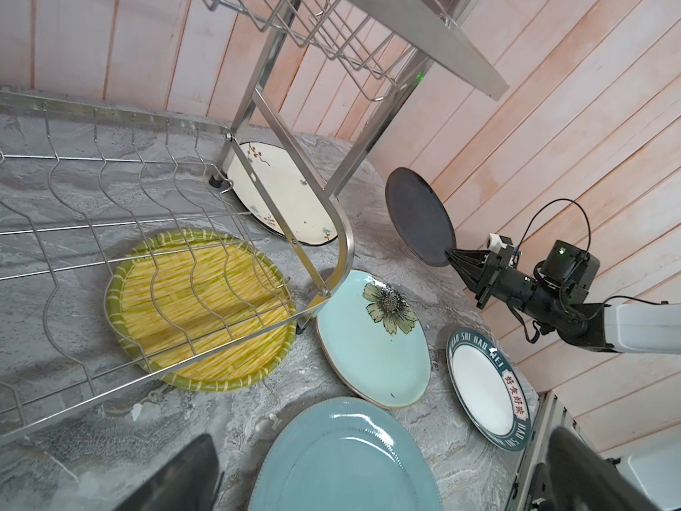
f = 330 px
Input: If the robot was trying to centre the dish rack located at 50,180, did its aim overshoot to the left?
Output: no
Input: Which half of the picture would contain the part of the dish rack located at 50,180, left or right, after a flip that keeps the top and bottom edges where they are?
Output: right
